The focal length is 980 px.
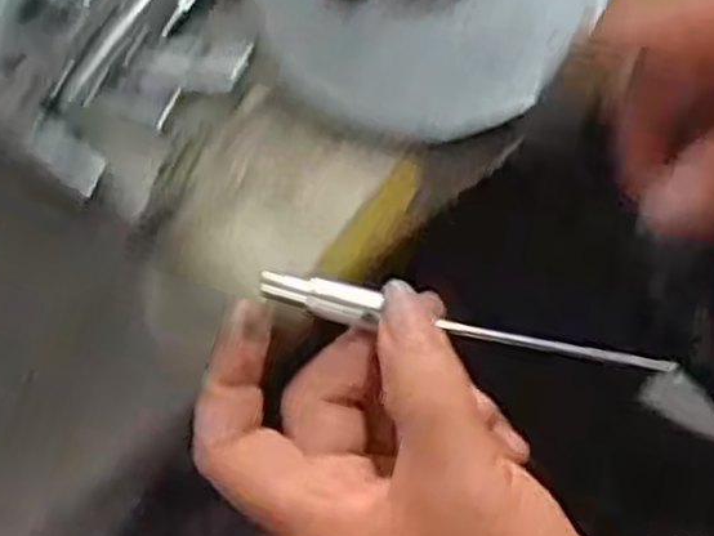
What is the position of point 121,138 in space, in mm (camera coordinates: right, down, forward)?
(-80, -44, 353)

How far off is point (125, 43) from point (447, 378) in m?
0.170

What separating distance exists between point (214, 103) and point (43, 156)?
0.201 feet

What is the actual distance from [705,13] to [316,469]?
0.563 feet

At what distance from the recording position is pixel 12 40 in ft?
1.175

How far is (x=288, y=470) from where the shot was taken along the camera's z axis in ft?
0.938

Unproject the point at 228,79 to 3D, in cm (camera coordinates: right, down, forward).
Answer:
(-4.4, -6.5, 35.4)

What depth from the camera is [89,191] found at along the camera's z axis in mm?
350

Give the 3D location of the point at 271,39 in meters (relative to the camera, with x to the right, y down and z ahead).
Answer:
(-0.029, -0.080, 0.356)

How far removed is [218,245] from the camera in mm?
337

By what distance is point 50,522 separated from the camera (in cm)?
31.6

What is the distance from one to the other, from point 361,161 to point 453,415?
0.102 meters

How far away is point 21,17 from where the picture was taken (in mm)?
358

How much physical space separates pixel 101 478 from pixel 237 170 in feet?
0.364

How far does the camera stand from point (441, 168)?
0.333 metres

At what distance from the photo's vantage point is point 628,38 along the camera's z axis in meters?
0.278

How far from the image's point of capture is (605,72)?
28.0 cm
